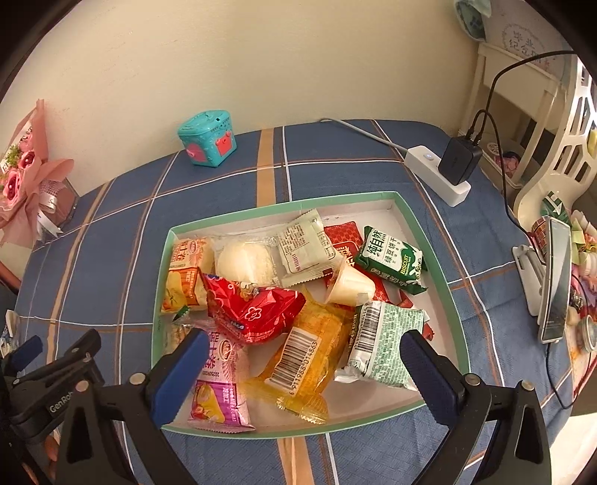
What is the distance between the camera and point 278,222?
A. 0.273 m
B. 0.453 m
A
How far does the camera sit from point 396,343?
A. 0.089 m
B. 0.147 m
B
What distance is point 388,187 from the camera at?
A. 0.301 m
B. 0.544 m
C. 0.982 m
A
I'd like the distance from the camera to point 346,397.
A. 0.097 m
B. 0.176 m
B
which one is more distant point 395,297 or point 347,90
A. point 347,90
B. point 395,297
A
